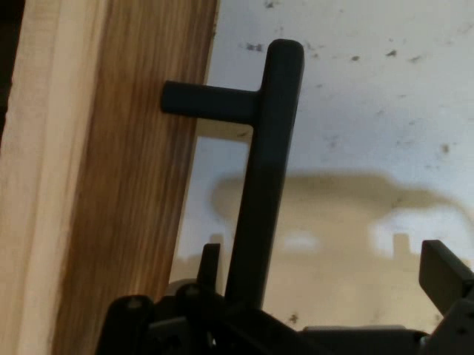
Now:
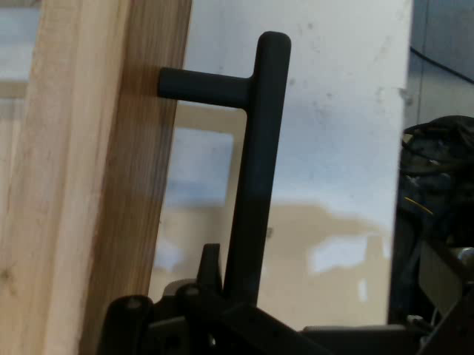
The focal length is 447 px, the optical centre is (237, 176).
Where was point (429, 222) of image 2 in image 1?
out of view
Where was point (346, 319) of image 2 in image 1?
out of view
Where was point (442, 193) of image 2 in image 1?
out of view
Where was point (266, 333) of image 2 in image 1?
on the gripper
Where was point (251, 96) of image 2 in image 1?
moved
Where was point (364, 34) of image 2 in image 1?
out of view
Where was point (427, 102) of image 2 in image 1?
out of view
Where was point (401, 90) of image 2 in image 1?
out of view
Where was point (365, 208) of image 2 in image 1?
out of view
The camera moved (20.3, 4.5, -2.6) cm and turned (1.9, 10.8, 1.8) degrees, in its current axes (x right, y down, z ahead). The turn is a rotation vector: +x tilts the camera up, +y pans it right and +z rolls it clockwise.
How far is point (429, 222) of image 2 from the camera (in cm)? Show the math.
In image 1: out of view, so can't triangulate
Estimated depth ≈ 81.8 cm
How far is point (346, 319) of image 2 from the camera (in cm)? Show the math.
In image 1: out of view, so can't triangulate
Estimated depth ≈ 27.5 cm
